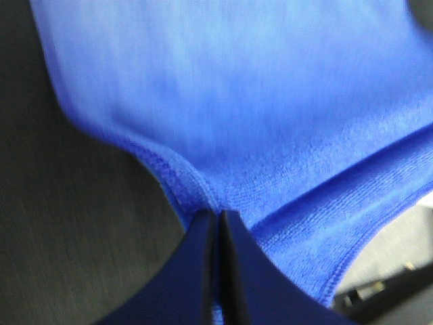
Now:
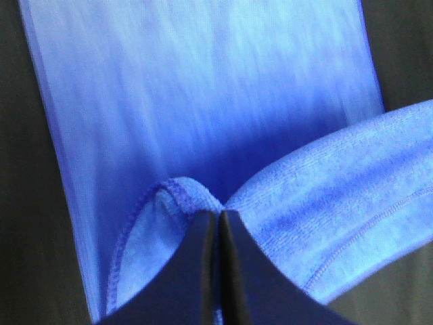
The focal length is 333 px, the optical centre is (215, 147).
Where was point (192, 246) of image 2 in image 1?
on the gripper
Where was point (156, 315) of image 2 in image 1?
on the gripper
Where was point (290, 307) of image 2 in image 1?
on the gripper
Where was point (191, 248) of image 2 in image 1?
on the gripper
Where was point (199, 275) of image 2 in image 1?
on the gripper
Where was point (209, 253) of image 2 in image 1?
on the gripper
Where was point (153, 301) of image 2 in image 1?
on the gripper
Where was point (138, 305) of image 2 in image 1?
on the gripper
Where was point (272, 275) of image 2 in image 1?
on the gripper
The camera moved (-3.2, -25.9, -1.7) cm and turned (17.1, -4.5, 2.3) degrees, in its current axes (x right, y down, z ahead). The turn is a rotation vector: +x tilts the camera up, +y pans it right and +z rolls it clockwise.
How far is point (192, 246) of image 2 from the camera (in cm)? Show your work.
Match in image 1: it moves with the camera, so can't triangulate
Depth by eye ≈ 9.1 cm
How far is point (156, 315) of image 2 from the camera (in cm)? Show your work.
Match in image 1: it moves with the camera, so can't triangulate
Depth by eye ≈ 6.1 cm
